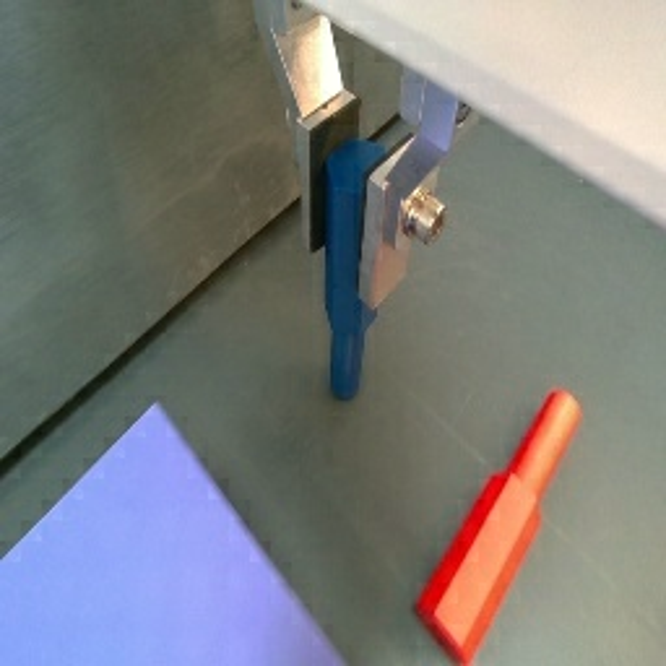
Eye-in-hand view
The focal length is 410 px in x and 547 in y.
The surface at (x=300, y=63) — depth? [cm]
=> 12.6 centimetres
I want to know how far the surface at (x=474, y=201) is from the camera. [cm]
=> 27.3 centimetres
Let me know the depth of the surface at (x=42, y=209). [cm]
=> 19.3 centimetres
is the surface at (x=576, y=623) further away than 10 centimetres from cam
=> Yes
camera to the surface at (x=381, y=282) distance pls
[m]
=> 0.141 metres
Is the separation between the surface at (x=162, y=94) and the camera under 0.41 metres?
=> Yes
